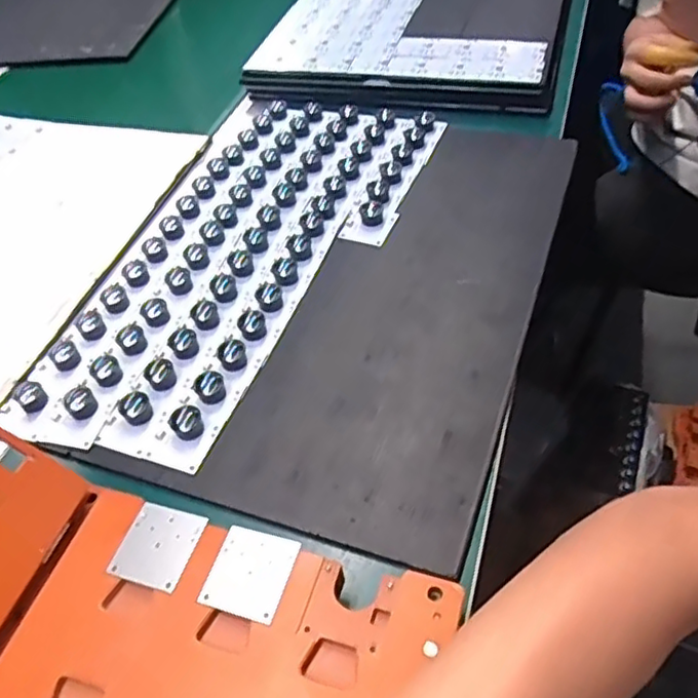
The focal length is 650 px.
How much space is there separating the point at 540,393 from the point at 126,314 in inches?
27.11

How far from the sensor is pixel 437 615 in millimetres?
339

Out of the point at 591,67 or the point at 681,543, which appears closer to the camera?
the point at 681,543

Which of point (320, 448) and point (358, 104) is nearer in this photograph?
point (320, 448)

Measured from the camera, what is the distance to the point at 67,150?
75.0 cm

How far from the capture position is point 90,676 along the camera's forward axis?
338 millimetres

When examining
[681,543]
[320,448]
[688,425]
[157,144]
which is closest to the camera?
[681,543]

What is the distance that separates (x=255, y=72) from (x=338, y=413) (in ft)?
1.613

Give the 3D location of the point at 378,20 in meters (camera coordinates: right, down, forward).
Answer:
(0.038, -0.425, 0.841)

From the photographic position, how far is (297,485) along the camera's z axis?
1.456 ft

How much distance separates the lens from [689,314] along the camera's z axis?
4.557 ft

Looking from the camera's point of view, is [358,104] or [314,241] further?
[358,104]

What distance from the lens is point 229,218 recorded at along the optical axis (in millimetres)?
623

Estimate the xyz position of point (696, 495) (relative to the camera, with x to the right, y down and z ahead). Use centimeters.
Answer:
(16.7, 7.0, 31.2)

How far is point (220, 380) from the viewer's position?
48.8 cm

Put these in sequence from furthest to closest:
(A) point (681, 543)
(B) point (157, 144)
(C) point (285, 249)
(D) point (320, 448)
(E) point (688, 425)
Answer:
(E) point (688, 425) → (B) point (157, 144) → (C) point (285, 249) → (D) point (320, 448) → (A) point (681, 543)

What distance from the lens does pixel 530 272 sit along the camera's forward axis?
0.545 metres

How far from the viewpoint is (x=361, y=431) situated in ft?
1.525

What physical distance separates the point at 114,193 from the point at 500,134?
16.42 inches

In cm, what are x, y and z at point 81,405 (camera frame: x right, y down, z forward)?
(-19.7, 4.2, 48.1)

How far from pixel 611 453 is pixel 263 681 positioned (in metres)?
0.805

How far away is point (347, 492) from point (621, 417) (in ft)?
2.387

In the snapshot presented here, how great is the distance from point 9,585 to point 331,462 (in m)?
0.204
